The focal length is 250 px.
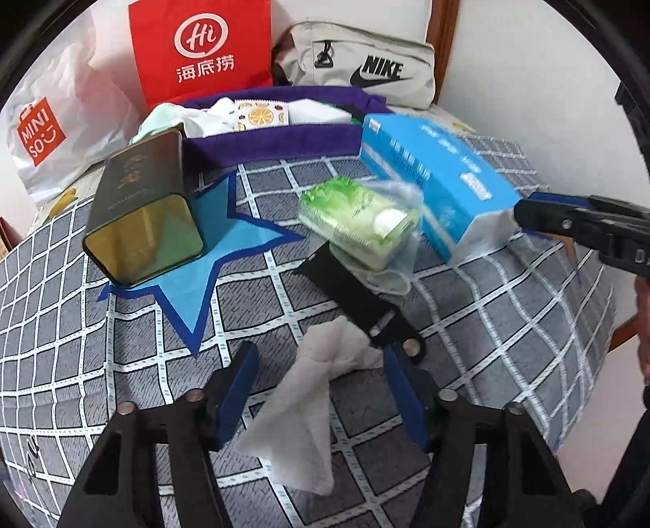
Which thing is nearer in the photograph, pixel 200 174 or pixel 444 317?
pixel 444 317

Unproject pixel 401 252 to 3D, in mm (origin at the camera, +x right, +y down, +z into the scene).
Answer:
(59, -22, 176)

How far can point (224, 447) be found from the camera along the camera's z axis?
0.10 metres

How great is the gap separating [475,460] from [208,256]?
8.82 inches

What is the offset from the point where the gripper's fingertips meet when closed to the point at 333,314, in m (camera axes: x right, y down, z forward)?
(0.008, -0.016, 0.016)

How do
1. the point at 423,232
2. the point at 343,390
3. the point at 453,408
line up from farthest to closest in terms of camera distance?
the point at 423,232
the point at 343,390
the point at 453,408

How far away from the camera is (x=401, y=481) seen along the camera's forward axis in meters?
0.10

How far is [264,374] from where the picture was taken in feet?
0.41

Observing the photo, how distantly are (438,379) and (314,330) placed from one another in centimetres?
8.1

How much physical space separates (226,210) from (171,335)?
0.11 m

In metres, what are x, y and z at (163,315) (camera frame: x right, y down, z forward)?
(-0.103, 0.022, 0.139)

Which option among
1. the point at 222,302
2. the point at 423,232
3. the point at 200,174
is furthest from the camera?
the point at 200,174

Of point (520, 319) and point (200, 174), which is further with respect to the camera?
point (200, 174)

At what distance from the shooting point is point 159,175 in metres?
0.12

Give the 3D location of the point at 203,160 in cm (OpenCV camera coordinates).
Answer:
(-11.7, -12.2, 20.8)

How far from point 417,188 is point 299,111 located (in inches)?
7.04

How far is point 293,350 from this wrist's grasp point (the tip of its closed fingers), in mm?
15

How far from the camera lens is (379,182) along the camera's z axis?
0.20 metres

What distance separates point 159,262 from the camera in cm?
15.0

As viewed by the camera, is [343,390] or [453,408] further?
[343,390]

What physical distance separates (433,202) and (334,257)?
86 millimetres

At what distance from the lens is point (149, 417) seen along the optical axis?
6.0 cm

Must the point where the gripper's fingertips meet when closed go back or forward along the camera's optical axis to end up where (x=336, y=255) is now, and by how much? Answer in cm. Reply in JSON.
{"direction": "forward", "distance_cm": 2.9}

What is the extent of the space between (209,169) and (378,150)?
0.556 feet

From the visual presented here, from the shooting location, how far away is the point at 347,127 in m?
0.22

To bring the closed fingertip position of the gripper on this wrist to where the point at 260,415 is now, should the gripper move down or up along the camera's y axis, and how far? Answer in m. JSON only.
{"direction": "down", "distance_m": 0.026}

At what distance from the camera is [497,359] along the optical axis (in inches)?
5.36
